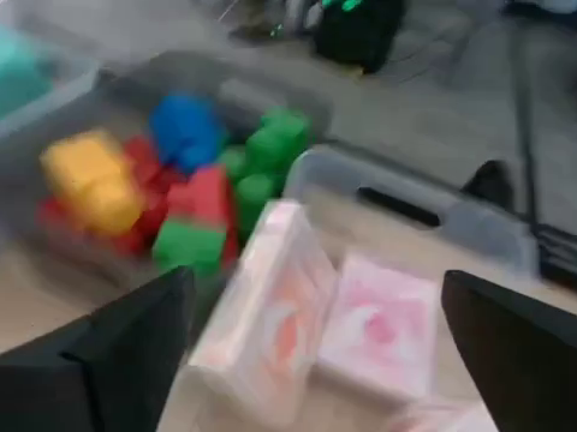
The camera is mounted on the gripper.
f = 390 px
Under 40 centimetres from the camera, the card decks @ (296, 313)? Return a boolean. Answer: true
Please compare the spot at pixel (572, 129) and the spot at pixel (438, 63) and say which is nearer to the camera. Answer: spot at pixel (572, 129)
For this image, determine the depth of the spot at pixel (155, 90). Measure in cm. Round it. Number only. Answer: 30
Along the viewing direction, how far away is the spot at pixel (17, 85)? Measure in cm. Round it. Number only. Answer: 25
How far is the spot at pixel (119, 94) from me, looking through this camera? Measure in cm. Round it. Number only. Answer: 27
